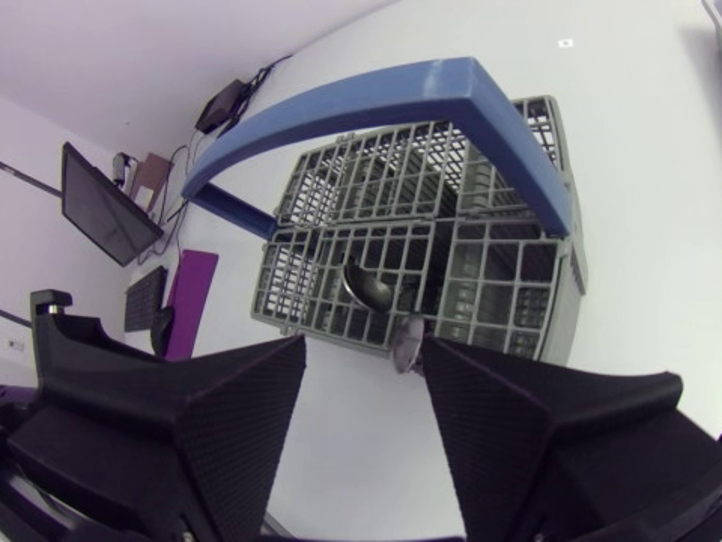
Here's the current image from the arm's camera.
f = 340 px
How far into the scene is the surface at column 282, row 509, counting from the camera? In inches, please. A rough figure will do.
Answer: 13 inches
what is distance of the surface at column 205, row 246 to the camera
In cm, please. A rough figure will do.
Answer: 69 centimetres
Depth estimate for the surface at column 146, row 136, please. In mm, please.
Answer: 1532 millimetres
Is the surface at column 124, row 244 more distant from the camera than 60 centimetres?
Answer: Yes
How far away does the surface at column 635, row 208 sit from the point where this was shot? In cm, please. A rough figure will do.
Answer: 20 centimetres
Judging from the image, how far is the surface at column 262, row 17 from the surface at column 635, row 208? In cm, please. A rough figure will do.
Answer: 86 centimetres
